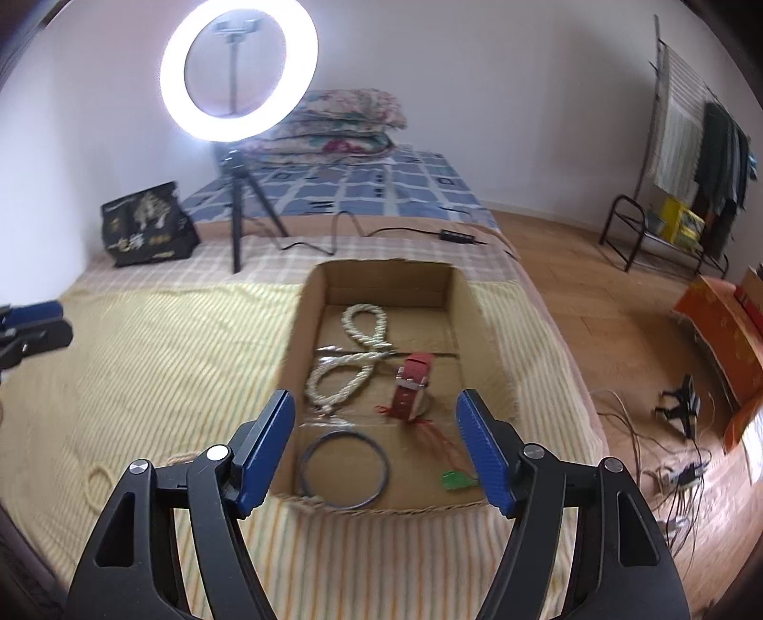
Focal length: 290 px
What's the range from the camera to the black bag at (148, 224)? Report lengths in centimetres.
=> Around 42.5 cm.
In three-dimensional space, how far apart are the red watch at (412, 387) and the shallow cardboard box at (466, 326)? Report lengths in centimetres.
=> Around 11.3 cm.
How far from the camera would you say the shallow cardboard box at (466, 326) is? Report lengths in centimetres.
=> Around 29.7 cm.
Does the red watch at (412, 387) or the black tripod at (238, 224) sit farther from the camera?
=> The black tripod.
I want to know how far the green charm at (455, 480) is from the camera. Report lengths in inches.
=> Around 7.9 in.
